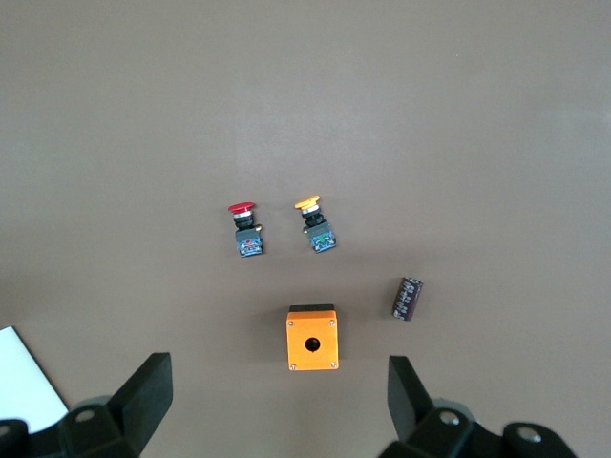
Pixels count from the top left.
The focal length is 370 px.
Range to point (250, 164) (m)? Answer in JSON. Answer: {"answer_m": 0.560}
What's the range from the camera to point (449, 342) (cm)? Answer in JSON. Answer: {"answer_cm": 59.1}
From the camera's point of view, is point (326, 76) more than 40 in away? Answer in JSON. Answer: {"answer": false}
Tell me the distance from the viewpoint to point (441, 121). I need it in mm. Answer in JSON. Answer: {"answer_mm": 546}
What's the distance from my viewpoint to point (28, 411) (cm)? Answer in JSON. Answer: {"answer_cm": 55.2}
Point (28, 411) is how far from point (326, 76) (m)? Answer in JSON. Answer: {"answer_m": 0.671}
